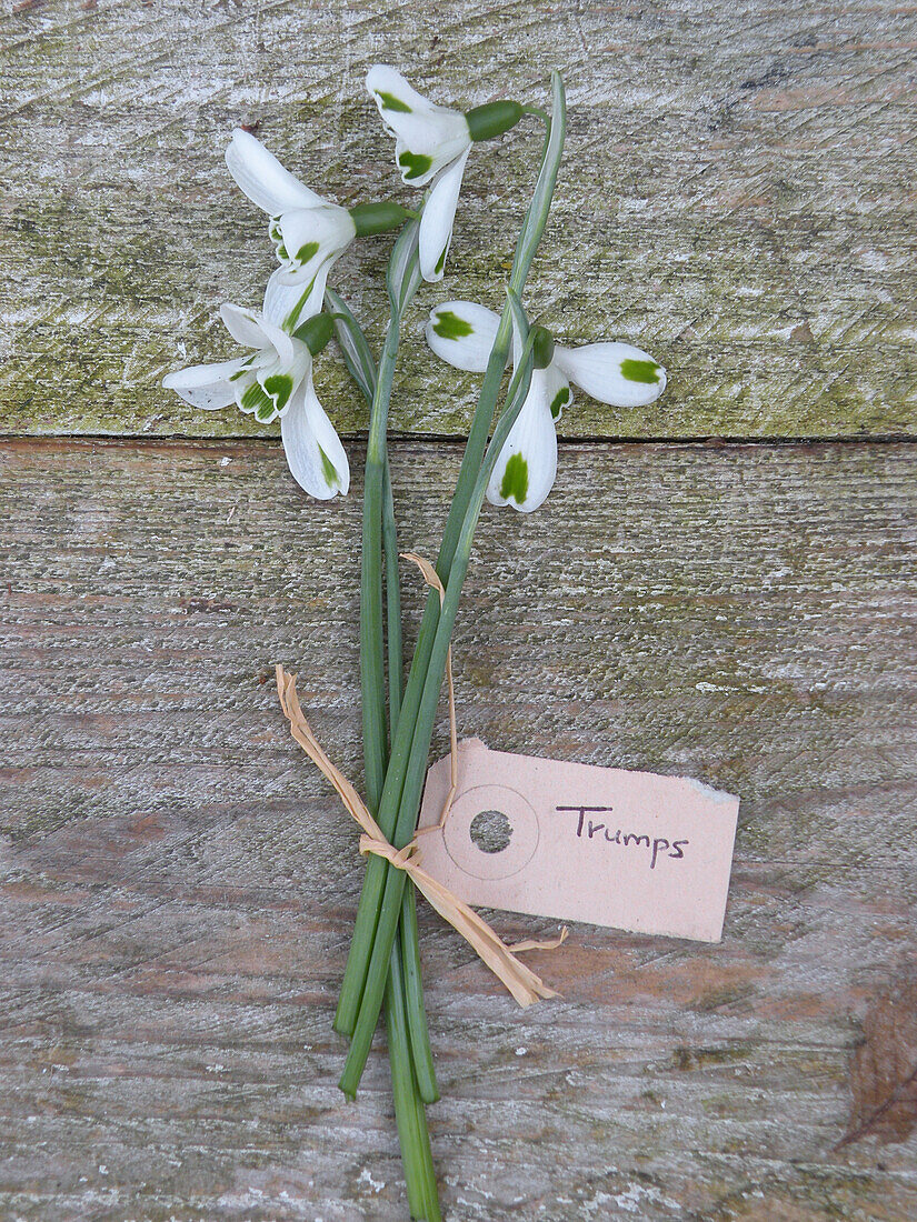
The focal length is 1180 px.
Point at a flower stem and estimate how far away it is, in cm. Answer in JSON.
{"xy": [431, 600], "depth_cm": 22.4}
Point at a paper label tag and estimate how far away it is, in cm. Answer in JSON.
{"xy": [582, 843], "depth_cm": 23.7}
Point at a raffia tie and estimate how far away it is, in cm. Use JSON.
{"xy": [414, 869], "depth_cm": 22.1}
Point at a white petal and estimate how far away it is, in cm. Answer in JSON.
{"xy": [527, 452], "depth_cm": 22.2}
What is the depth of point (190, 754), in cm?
23.8
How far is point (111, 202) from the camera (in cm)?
24.0
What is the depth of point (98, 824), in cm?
23.7
